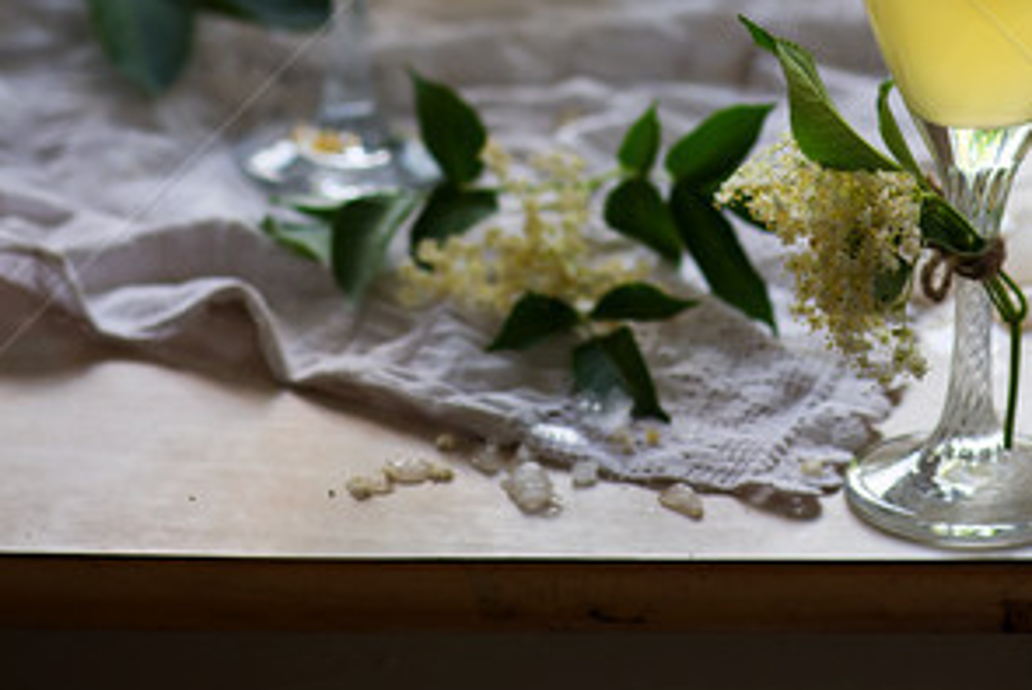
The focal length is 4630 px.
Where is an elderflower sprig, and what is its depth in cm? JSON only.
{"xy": [550, 236], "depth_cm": 107.0}
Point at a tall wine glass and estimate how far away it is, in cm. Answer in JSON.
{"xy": [977, 89], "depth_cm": 98.4}
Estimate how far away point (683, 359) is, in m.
1.051
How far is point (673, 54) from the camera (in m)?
1.182
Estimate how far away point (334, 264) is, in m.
1.071
